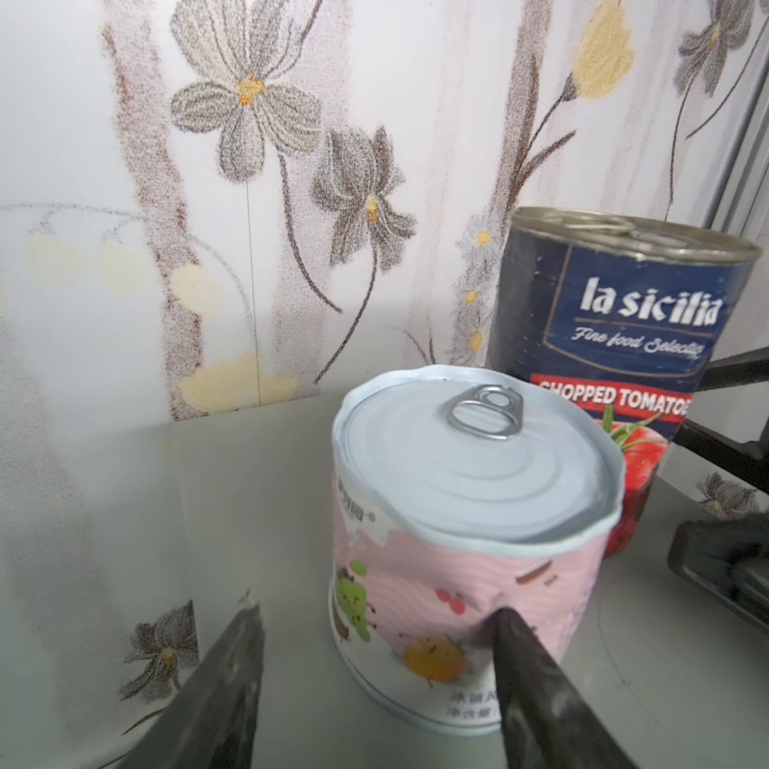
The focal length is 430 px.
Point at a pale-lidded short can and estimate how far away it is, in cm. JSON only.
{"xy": [477, 495], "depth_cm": 9.3}
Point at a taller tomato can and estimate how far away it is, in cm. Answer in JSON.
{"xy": [618, 292], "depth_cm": 12.0}
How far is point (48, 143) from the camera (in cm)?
23.0
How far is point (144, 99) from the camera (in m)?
0.243
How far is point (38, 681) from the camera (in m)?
0.343
